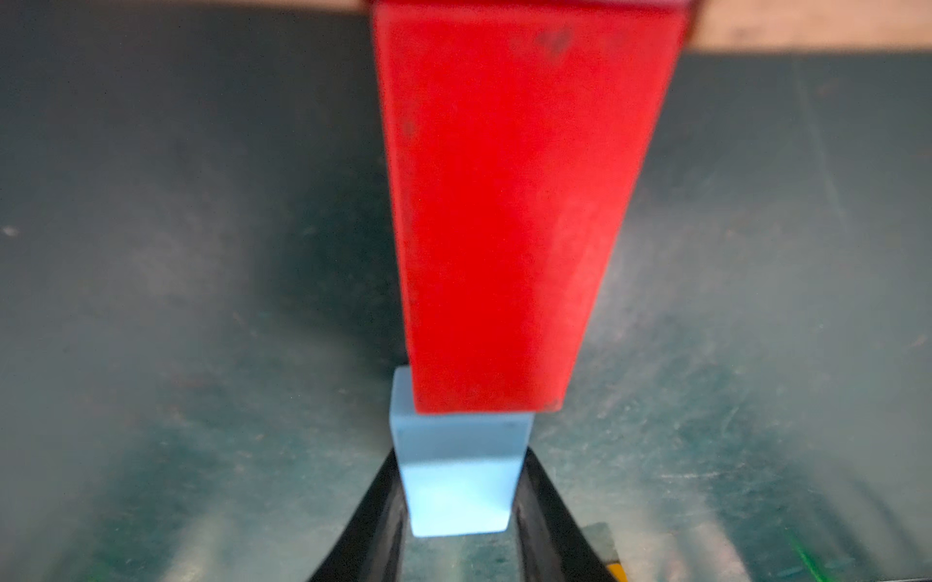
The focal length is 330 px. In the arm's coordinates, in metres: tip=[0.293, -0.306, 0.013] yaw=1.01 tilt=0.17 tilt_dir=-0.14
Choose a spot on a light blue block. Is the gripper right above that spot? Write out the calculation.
Light blue block: at (457, 484)
Spot straight below the gripper: (462, 468)
Error right in the image ≈ -0.002 m
Error up in the image ≈ 0.012 m, ignoring height (the point only appears below the landing spot because of the viewpoint)
Image right, in the arm's axes = (cos(yaw), sin(yaw)) = (cos(1.01), sin(1.01)) = (0.532, 0.847)
Image up, in the arm's axes = (-sin(yaw), cos(yaw)) = (-0.847, 0.532)
Move = error right · image right + error up · image up = -0.002 · (0.532, 0.847) + 0.012 · (-0.847, 0.532) = (-0.011, 0.005) m
Goal = tip + move = (0.293, -0.306) + (-0.011, 0.005) = (0.282, -0.301) m
Length of the move = √((-0.011)² + 0.005²) = 0.012 m
Lined up (within 0.02 m)? 0.012 < 0.02, so yes
